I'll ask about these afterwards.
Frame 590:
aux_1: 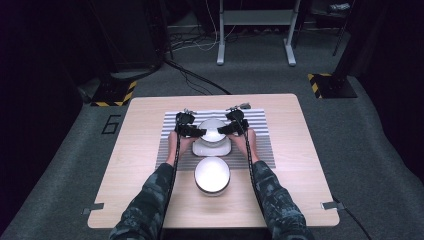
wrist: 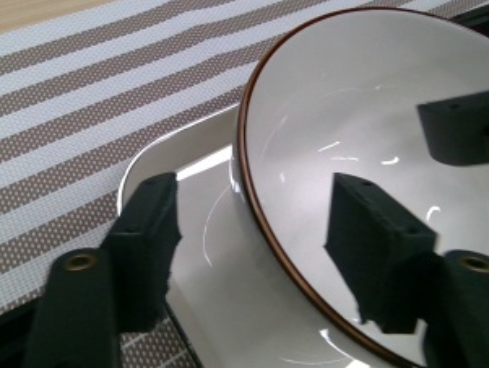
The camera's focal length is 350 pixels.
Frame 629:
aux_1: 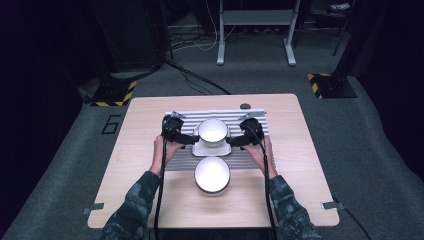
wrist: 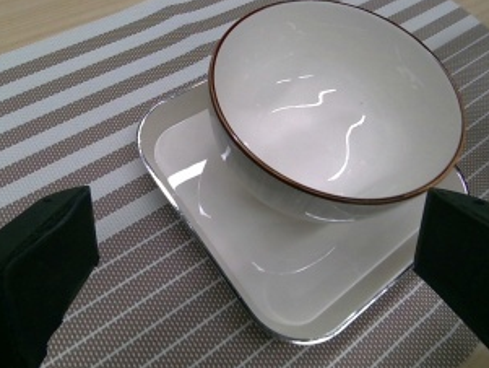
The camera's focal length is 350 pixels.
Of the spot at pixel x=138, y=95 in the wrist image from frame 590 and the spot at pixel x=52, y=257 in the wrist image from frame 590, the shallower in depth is the spot at pixel x=52, y=257 in the wrist image from frame 590.
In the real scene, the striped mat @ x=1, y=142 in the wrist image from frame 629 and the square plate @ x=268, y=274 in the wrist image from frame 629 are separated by 0.17 metres, point to point.
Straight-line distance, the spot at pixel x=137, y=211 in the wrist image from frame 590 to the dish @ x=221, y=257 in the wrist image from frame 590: 0.07 metres.
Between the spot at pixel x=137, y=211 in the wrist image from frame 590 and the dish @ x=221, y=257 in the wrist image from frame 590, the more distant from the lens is the dish @ x=221, y=257 in the wrist image from frame 590.
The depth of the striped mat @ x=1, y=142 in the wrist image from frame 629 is 0.20 metres.
